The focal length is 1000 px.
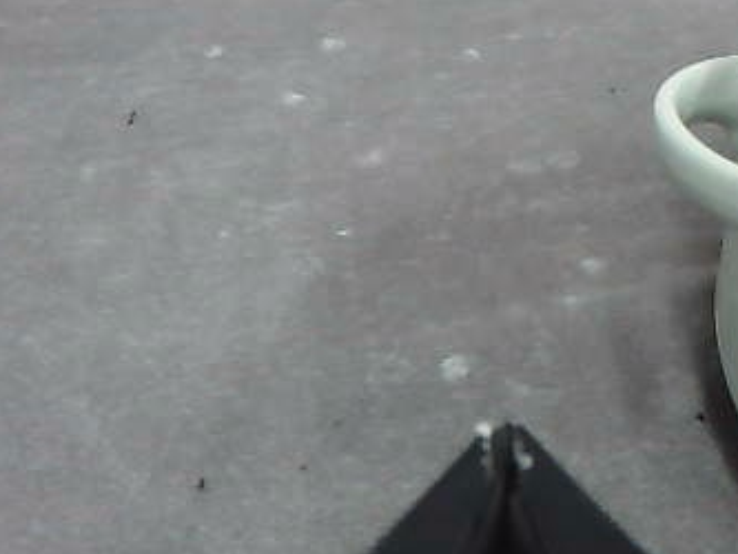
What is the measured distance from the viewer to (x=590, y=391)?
0.307m

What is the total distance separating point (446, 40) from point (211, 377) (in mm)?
288

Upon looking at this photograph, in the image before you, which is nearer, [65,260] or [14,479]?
[14,479]

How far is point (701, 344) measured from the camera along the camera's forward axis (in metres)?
0.318

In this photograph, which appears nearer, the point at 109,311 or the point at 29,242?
the point at 109,311

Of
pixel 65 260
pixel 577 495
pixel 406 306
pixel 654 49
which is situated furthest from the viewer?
pixel 654 49

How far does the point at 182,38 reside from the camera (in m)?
0.587

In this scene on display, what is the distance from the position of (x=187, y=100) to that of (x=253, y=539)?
29.3 cm

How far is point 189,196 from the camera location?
0.435 meters

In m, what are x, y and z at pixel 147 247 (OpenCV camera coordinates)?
(-0.084, -0.012, 0.404)

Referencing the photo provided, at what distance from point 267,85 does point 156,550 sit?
29.9cm

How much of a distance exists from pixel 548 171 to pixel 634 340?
118 mm

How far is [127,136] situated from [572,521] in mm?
418

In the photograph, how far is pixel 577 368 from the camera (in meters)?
0.317

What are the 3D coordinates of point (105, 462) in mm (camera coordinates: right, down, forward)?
(-76, 54, 308)

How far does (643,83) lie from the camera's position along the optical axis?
48.5 centimetres

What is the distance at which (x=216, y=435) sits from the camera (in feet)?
1.021

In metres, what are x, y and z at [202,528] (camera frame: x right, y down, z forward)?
(-0.044, 0.068, 0.282)

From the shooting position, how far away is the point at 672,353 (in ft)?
1.039

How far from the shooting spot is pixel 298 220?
1.343ft

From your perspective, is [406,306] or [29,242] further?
[29,242]

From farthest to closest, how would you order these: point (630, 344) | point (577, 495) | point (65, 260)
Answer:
point (65, 260), point (630, 344), point (577, 495)

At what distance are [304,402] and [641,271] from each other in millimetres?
130
